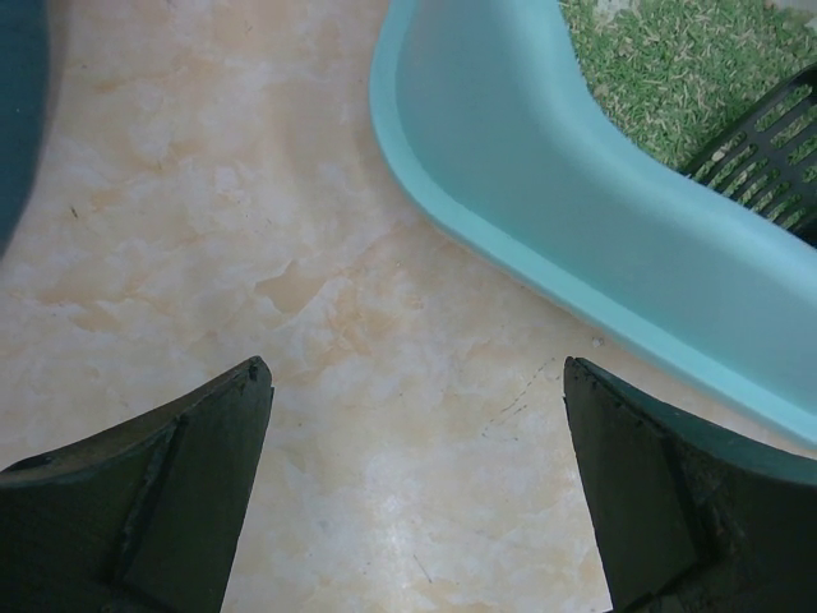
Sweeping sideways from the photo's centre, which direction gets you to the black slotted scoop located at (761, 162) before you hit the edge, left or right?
Right.

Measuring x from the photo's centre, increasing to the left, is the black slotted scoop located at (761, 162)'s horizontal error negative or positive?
Negative.

